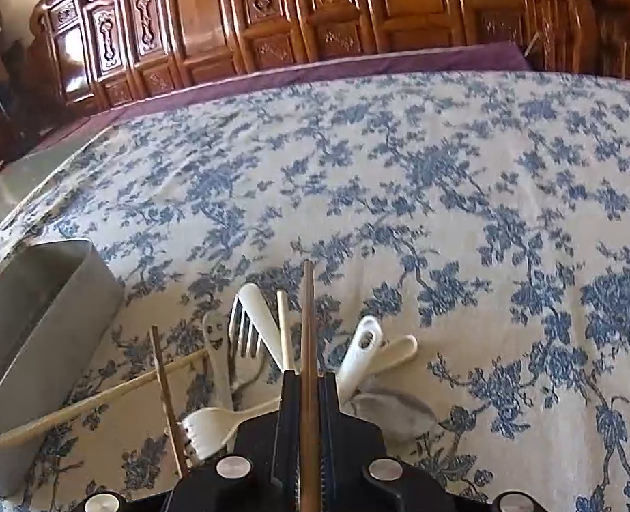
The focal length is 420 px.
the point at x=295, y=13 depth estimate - 116.1 cm
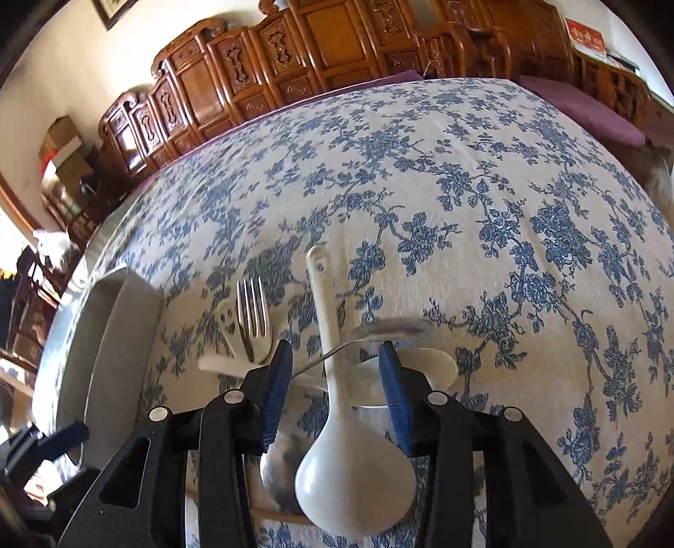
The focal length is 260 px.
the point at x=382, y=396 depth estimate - 11.8 cm
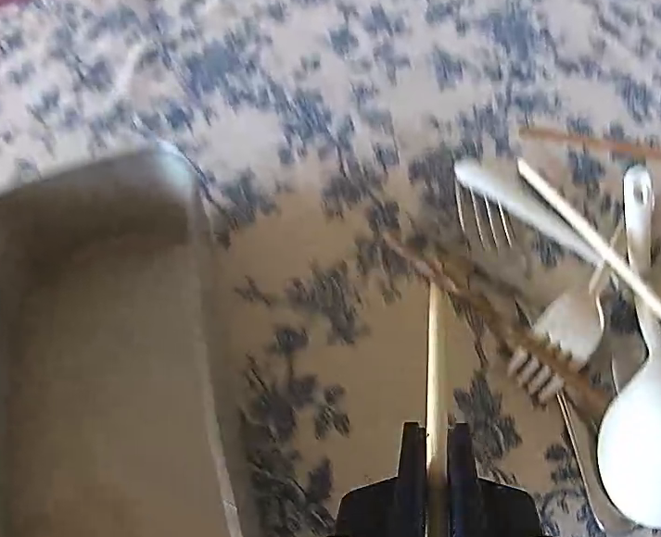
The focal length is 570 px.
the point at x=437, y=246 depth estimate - 27.0 cm
